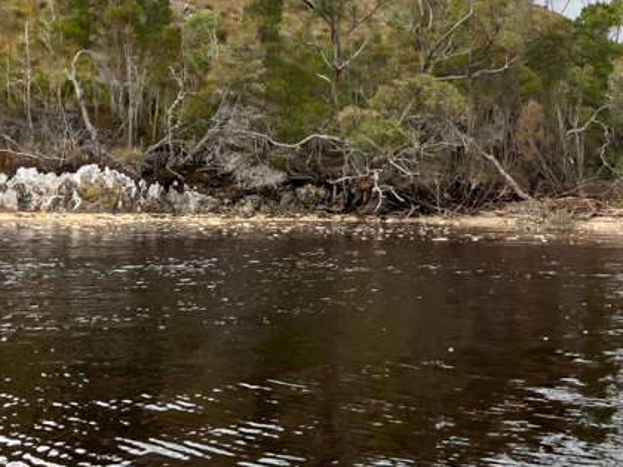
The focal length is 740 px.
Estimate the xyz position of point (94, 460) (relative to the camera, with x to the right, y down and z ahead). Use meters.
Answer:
(-2.02, 2.10, 7.06)

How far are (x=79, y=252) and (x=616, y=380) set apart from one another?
17.2 m

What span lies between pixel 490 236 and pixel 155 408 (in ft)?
76.9

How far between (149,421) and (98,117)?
36.5 meters

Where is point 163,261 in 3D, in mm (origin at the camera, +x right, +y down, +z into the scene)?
(-4237, 790, 21382)

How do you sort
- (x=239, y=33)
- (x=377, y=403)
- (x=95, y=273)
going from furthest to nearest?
(x=239, y=33) → (x=95, y=273) → (x=377, y=403)

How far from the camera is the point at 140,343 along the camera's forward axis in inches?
462

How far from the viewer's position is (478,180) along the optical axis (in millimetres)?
38505

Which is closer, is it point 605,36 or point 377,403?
point 377,403

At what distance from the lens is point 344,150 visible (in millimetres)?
37003

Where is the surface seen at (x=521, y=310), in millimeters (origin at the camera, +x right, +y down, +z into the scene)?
(4097, 1490, 14594)

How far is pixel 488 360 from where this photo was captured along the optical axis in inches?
426

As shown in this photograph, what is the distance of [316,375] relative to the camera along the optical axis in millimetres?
9946

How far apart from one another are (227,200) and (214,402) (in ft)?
101

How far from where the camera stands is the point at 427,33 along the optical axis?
38.9 meters

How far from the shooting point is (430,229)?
32850 millimetres

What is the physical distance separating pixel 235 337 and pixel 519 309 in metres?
5.92

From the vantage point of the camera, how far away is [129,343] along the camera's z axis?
11717mm

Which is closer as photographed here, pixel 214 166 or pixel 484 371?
pixel 484 371

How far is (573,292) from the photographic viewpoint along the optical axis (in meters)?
16.6

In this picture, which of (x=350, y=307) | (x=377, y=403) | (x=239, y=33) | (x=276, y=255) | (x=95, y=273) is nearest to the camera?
(x=377, y=403)

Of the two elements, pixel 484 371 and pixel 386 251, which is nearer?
pixel 484 371

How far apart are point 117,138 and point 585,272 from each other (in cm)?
2777
